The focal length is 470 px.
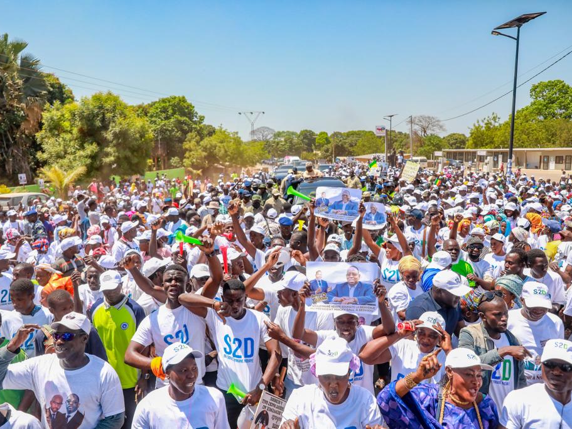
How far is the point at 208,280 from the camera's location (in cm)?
426

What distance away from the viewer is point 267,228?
8.15m

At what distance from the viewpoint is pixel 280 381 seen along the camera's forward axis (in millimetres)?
3984

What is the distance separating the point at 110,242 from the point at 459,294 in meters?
7.29

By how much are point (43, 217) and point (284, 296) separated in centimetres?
885

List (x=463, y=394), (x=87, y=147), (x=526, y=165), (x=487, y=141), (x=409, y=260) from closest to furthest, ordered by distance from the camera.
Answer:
(x=463, y=394) < (x=409, y=260) < (x=87, y=147) < (x=526, y=165) < (x=487, y=141)

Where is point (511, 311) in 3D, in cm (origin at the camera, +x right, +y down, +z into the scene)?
(199, 86, 414)

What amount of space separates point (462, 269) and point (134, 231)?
491 cm

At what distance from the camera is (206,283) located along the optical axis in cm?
427

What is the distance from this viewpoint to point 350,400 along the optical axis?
2.89 m

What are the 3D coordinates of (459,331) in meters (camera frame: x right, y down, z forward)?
(1.44, 0.97, 3.90)

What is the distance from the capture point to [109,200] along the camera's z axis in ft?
47.5

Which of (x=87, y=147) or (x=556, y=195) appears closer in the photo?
(x=556, y=195)

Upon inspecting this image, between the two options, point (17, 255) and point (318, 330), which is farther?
point (17, 255)

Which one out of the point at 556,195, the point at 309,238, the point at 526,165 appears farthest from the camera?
the point at 526,165

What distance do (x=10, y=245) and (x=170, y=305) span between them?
5.33m

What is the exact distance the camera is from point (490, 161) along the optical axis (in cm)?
4594

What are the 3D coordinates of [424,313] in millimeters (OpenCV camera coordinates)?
(1093, 780, 3728)

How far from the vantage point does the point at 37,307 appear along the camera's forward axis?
4514 mm

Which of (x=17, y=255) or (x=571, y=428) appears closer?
(x=571, y=428)

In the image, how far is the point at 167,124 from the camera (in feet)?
174

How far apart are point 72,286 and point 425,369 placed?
406cm

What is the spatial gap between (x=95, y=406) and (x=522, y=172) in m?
49.3
